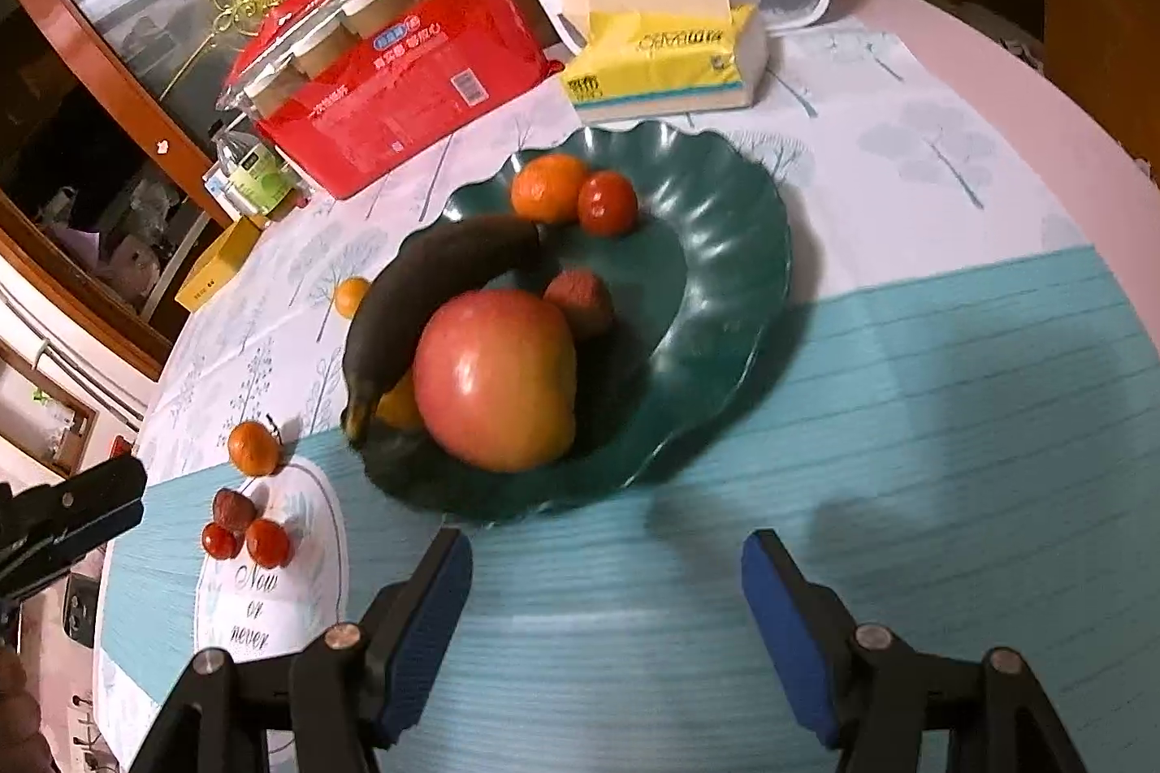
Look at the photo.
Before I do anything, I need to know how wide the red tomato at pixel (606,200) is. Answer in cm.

2.9

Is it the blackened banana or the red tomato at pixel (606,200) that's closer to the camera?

blackened banana

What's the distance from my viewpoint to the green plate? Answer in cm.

21.1

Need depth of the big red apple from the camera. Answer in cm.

15.2

